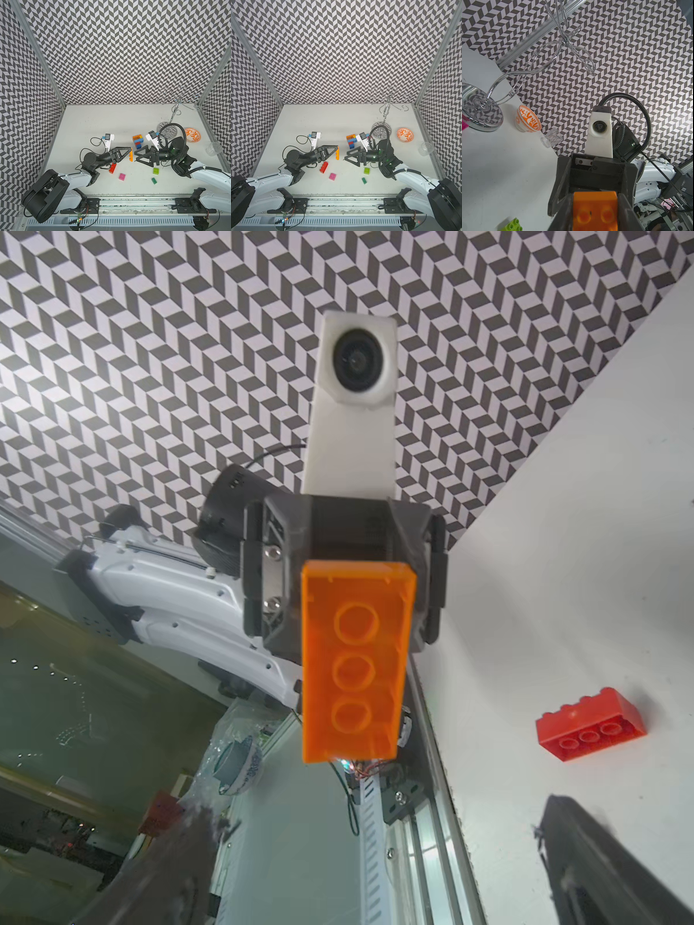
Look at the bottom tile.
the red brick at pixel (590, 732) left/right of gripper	Right
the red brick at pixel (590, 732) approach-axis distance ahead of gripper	5 inches
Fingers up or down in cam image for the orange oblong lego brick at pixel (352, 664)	Up
